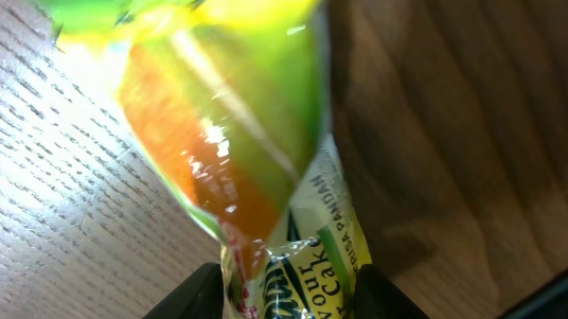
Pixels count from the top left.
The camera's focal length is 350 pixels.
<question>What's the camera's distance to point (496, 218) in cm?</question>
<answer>11.4</answer>
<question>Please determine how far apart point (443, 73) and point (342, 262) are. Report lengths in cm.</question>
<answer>5.8</answer>
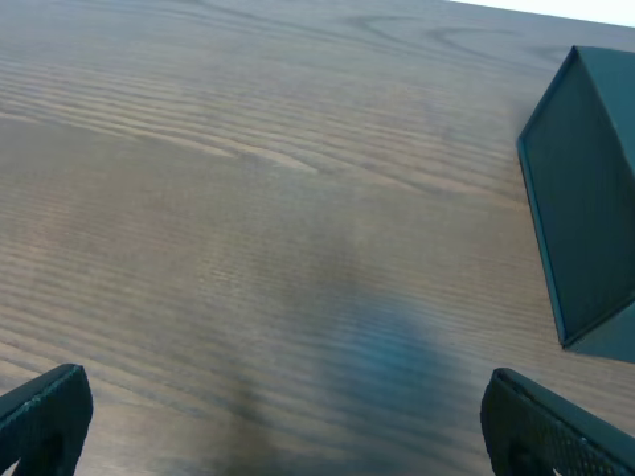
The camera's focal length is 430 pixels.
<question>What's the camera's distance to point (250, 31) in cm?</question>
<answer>43.3</answer>
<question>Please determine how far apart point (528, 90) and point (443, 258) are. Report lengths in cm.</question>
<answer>23.4</answer>
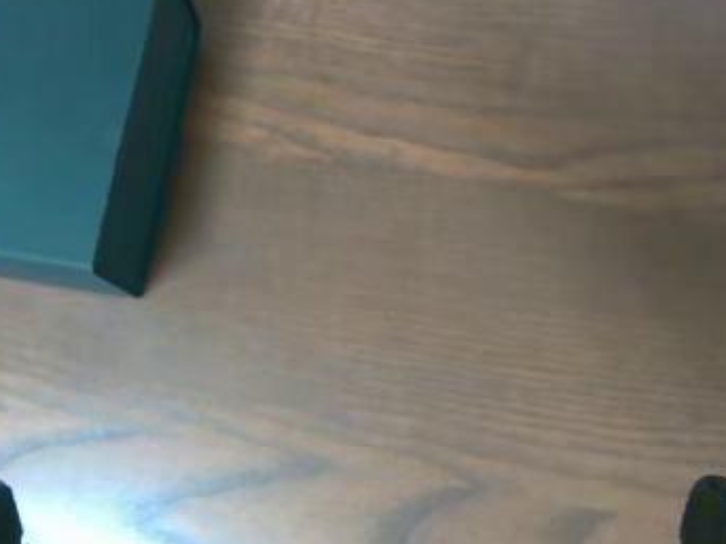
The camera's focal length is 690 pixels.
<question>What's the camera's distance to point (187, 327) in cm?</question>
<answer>40.1</answer>
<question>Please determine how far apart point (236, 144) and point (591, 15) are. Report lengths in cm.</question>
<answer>24.5</answer>
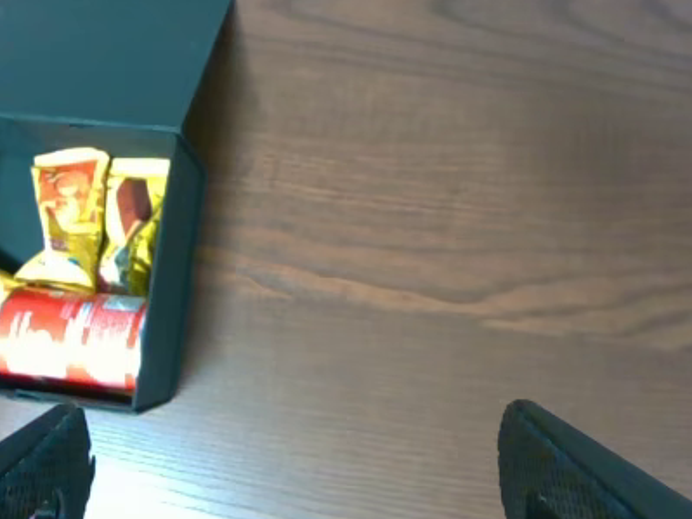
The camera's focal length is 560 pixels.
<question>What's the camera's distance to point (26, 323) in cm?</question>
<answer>35.0</answer>
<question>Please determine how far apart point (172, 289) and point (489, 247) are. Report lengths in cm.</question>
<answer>23.6</answer>
